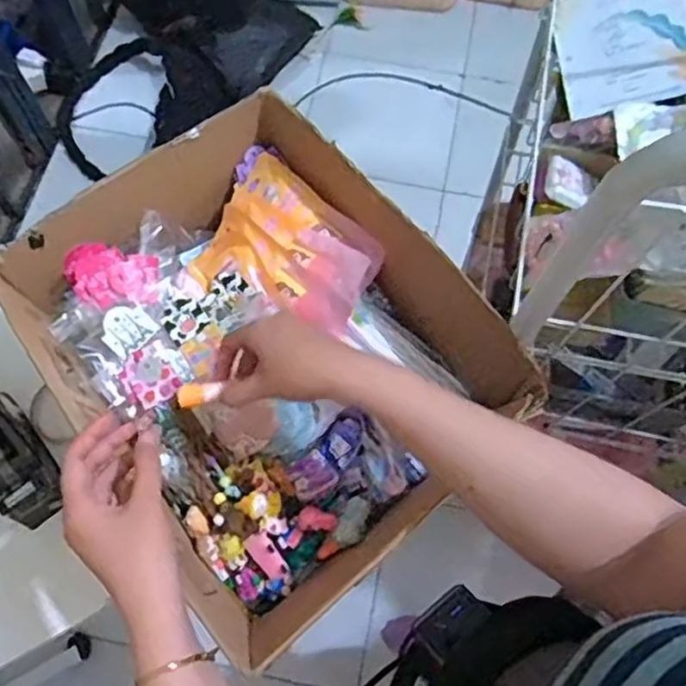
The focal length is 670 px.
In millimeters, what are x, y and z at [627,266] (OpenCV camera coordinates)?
(239, -64, 564)

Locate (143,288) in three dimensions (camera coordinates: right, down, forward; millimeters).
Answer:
(-199, -55, 669)

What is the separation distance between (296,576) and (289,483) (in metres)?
0.088

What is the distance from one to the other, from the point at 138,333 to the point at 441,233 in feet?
4.095

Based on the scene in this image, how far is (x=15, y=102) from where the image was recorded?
1579 millimetres

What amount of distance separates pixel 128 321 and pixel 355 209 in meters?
0.246

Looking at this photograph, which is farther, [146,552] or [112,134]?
[112,134]

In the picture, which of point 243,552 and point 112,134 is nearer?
point 243,552

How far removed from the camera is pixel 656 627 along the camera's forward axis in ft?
0.932

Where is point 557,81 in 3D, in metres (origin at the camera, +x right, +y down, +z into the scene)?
(0.220, -0.269, 0.690)

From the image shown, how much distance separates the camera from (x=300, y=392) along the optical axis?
0.486 meters

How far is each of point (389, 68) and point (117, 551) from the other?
177.1 cm

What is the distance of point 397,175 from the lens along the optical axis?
5.903ft

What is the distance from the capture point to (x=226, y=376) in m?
0.553

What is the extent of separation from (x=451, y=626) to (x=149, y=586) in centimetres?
21.4

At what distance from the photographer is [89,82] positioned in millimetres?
1807

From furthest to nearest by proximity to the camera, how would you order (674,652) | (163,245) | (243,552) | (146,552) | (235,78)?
1. (235,78)
2. (163,245)
3. (243,552)
4. (146,552)
5. (674,652)

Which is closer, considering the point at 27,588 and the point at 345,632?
the point at 27,588

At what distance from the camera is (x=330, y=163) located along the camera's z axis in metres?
0.644

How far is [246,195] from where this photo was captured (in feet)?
2.308

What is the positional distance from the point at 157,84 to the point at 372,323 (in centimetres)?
143.9

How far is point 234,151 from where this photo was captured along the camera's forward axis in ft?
2.295

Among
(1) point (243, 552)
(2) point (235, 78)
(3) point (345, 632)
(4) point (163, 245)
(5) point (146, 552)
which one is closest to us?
(5) point (146, 552)
